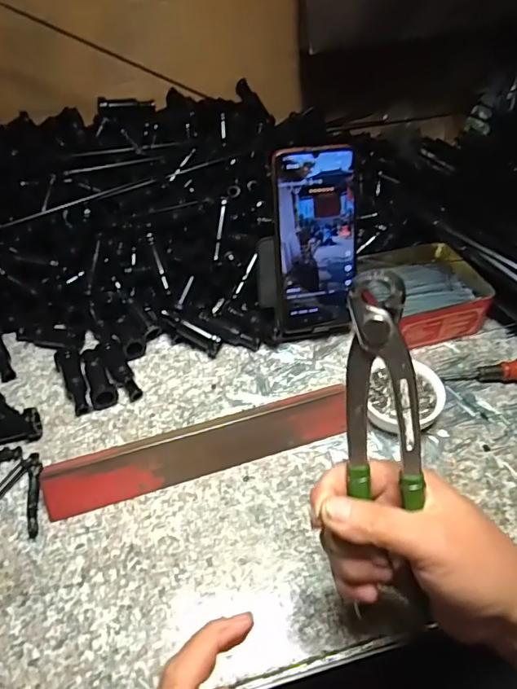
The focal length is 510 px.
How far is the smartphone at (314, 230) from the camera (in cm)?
46.8
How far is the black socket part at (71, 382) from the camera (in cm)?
45.6
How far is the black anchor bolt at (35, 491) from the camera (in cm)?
38.4
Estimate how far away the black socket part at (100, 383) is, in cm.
45.6
